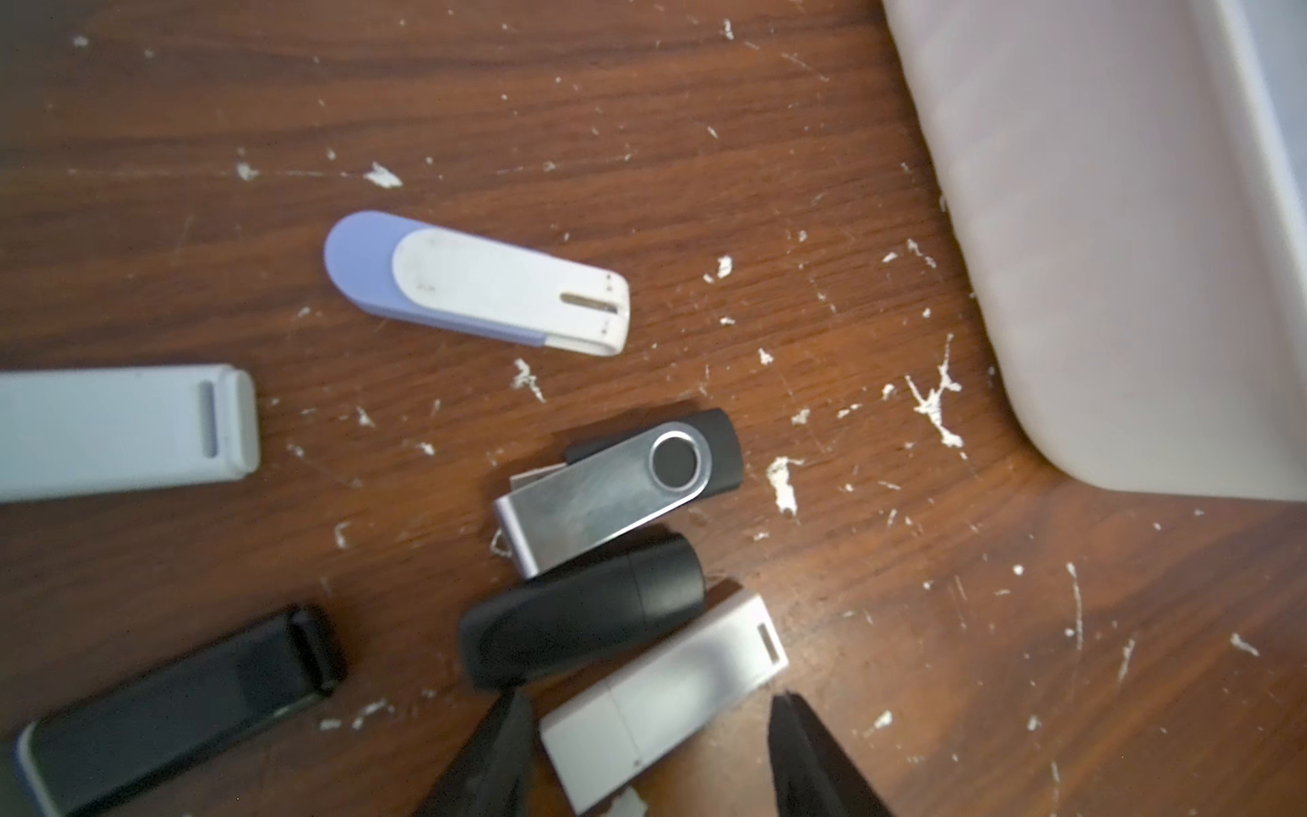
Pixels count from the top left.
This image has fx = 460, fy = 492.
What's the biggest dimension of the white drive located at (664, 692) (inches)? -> Approximately 2.2 in.
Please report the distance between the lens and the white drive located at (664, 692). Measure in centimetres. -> The depth is 10.0 cm.
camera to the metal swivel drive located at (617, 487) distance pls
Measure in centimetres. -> Looks like 9.6 cm.
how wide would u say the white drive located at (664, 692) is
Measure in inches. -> Somewhere near 0.8 in.
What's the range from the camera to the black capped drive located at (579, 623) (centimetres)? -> Its depth is about 9.3 cm.
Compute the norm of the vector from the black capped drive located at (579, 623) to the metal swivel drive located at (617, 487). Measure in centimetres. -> Just about 2.6 cm.
